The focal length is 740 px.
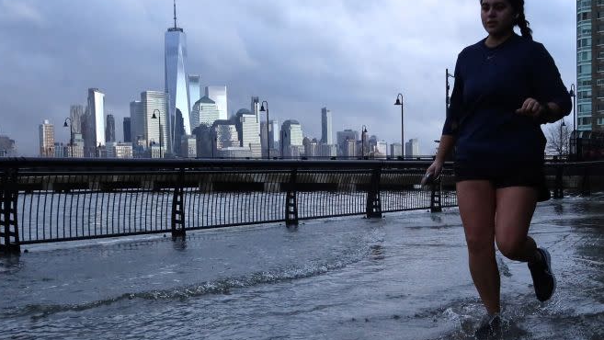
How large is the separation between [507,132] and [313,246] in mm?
5590

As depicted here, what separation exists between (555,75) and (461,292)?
2.20 meters

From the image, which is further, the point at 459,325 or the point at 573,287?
the point at 573,287

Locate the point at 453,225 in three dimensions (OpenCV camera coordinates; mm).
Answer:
(2592, 950, 12598)

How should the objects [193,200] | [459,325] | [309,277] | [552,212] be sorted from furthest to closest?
[552,212], [193,200], [309,277], [459,325]

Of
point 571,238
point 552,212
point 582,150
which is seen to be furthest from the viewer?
point 582,150

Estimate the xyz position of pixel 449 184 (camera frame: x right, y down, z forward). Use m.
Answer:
(4.03, 0.39, 20.17)

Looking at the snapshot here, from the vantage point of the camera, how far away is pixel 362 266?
755 cm

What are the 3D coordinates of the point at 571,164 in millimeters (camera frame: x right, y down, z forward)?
(7486, -167, 20495)

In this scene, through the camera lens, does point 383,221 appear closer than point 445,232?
No

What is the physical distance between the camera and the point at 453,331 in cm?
435

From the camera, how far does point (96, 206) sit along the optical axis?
10861 mm

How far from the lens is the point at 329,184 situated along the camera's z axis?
14599mm

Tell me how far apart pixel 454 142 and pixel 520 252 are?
0.79 meters

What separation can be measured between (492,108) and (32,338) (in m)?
3.07

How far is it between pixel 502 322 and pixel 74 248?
261 inches

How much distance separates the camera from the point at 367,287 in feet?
20.2

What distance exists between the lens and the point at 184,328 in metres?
4.69

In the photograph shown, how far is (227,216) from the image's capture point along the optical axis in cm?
1275

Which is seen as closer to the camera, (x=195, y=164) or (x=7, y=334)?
(x=7, y=334)

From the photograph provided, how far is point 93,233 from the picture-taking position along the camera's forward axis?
10.8m

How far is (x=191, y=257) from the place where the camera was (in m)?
8.45

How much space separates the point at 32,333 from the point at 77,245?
5.66m
